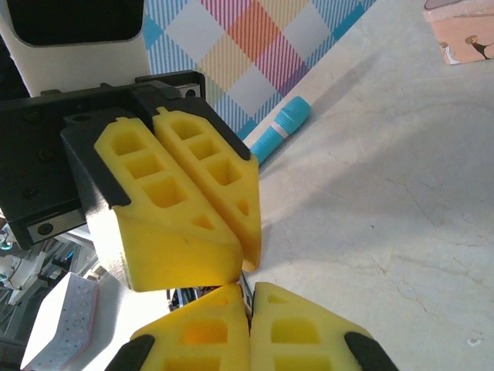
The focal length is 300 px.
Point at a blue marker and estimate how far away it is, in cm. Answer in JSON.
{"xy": [296, 112], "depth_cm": 51.3}
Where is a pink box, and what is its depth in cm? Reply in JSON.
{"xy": [461, 23], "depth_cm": 33.4}
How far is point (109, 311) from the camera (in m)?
0.656
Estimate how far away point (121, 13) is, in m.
0.113
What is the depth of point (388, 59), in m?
0.477
